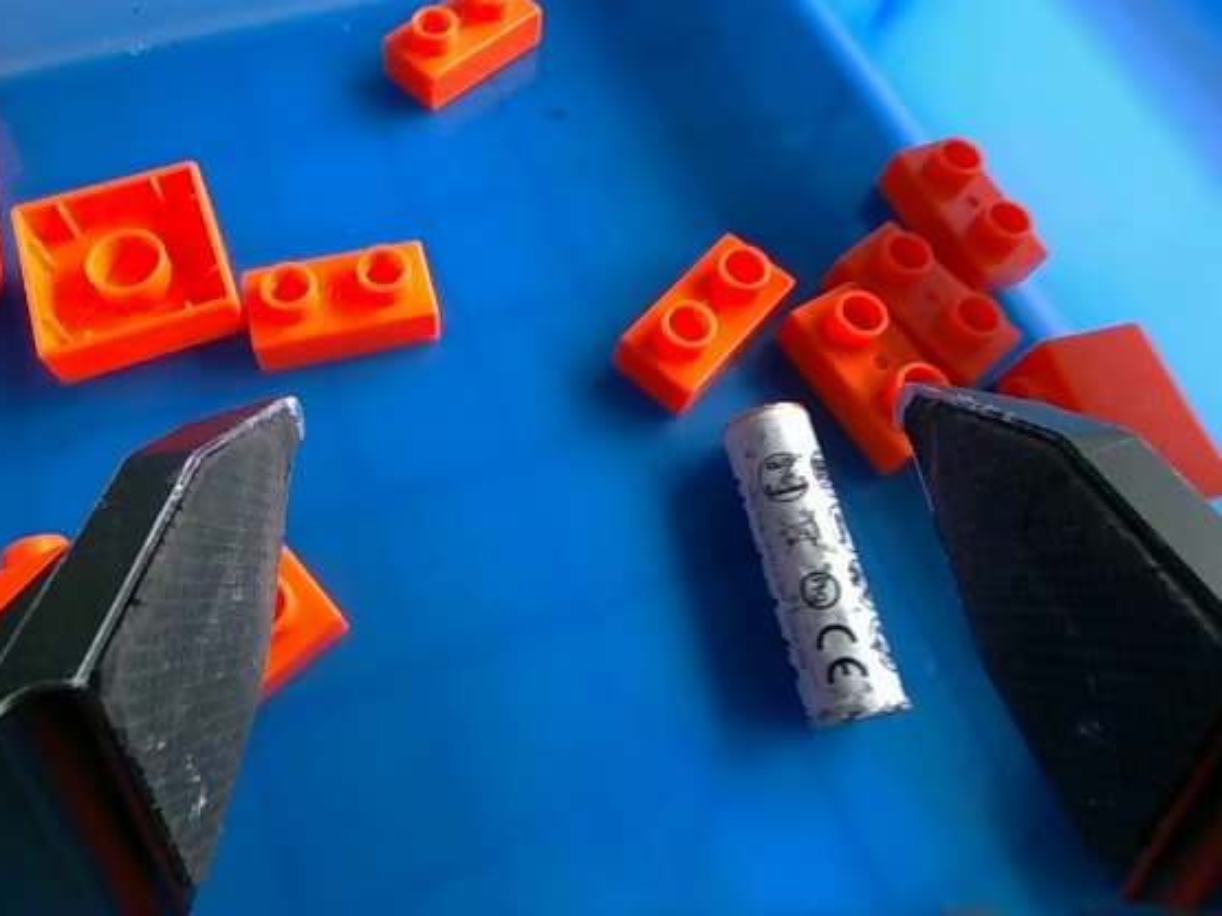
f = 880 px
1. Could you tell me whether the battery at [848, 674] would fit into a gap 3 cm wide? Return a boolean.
true
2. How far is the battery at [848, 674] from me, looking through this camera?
roughly 12.1 cm
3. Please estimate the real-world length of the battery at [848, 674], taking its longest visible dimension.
roughly 4.7 cm
